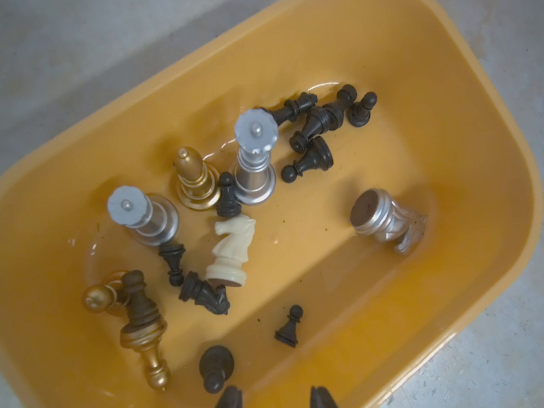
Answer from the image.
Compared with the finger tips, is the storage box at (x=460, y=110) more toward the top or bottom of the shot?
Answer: The storage box at (x=460, y=110) is closer to the top edge than the finger tips.
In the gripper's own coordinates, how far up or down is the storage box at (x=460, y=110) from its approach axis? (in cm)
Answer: Go 7.9 centimeters up.
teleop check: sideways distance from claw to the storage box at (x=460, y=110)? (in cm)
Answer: Roughly 10.4 centimeters right.
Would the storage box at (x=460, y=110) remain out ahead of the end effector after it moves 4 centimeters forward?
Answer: Yes.
